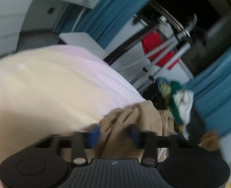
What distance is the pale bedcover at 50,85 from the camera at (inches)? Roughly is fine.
Roughly 6 inches.

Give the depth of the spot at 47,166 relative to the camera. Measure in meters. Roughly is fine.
That's 0.05 meters.

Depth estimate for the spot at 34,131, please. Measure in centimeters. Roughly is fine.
Depth: 12 centimeters.

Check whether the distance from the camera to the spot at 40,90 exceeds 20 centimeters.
No

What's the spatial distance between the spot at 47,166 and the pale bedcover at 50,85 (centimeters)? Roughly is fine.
Looks like 14 centimeters.

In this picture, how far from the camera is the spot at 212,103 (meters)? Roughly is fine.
It's about 1.23 meters away.

